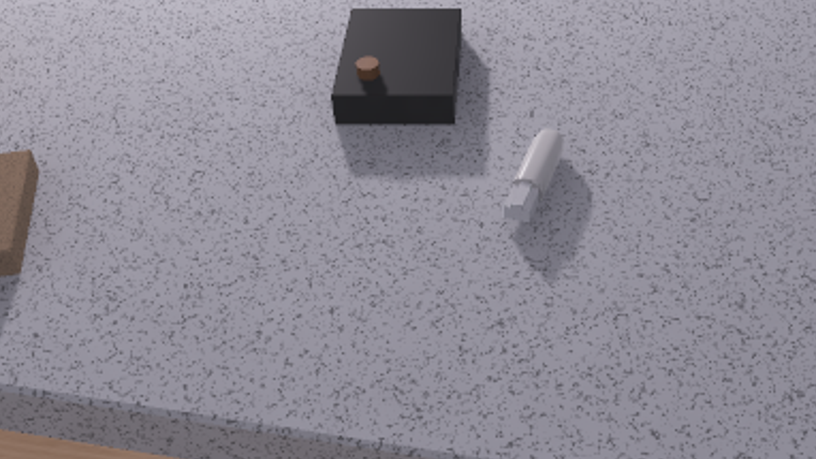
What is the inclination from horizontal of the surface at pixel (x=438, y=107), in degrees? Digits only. 89
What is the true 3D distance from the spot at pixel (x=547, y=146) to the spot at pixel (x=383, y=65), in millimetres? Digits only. 98
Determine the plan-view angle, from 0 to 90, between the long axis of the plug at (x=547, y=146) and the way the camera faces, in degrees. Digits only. 26
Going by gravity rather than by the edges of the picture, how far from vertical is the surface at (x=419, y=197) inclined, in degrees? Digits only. 90
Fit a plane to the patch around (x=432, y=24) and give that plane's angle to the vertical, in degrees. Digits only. 90
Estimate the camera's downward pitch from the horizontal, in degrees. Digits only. 43
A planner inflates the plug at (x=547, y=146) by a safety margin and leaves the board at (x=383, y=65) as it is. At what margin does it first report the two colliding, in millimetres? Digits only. 44
